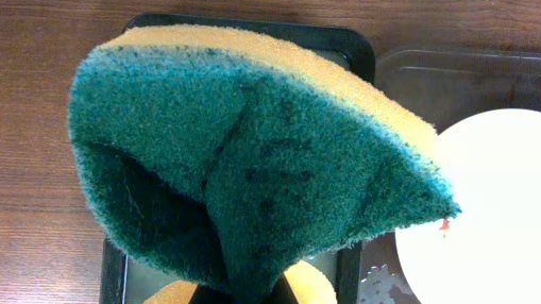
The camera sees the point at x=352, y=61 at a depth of twenty-eight centimetres.
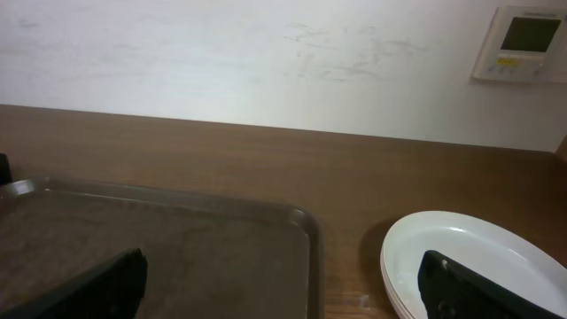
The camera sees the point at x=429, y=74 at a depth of fifty-seven centimetres.
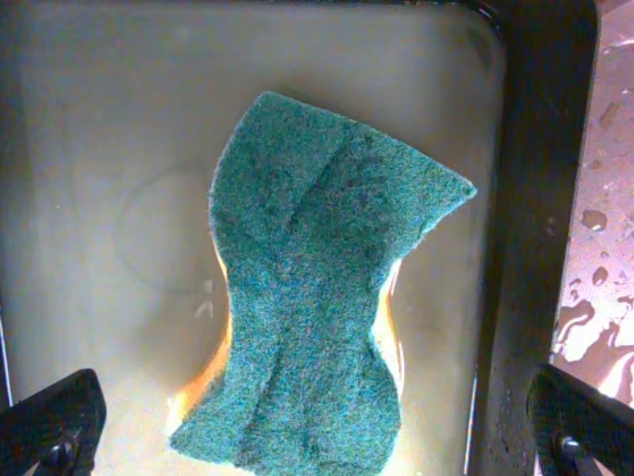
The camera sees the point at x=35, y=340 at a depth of sixteen centimetres.
